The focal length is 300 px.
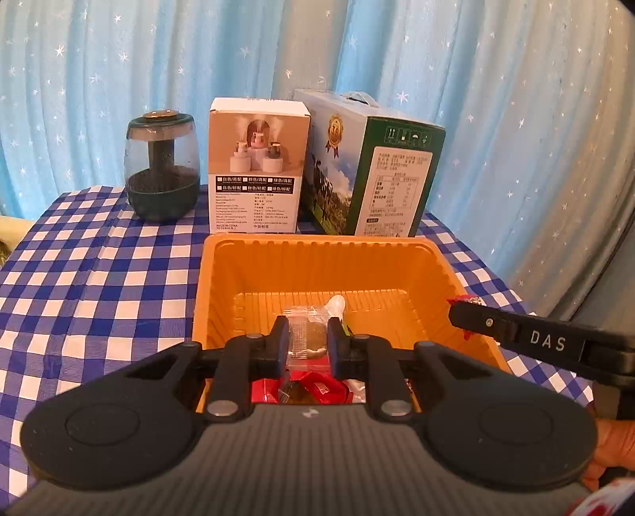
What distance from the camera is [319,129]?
41.1cm

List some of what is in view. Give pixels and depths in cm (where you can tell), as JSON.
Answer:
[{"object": "green box", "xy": [373, 171], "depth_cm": 34.0}, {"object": "orange tray", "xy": [318, 246], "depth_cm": 31.9}, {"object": "blue-and-white checked cloth", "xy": [99, 278], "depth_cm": 30.8}, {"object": "white box", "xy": [258, 167], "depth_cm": 38.6}, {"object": "clear-wrapped snack", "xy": [306, 337]}]

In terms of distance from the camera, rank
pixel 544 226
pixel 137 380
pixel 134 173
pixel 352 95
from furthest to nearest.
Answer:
pixel 544 226 → pixel 352 95 → pixel 134 173 → pixel 137 380

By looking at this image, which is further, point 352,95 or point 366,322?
point 352,95

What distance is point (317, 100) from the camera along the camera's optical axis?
1.334 ft

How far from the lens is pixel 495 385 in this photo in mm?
60

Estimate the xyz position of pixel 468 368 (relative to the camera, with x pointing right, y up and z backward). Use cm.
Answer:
(4.8, -3.6, -7.5)

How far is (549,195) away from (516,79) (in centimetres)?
44.7

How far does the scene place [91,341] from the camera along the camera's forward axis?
236mm

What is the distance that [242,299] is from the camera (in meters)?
0.32

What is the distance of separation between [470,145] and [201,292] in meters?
0.72

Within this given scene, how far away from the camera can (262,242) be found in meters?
0.31

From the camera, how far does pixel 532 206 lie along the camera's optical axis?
2.464ft

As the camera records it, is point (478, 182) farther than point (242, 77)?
Yes

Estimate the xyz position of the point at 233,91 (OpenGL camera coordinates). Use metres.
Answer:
(-0.183, 0.386, -0.624)

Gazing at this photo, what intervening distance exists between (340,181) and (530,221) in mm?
835

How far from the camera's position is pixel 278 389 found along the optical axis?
7.92 inches

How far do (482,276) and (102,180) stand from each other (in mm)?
950
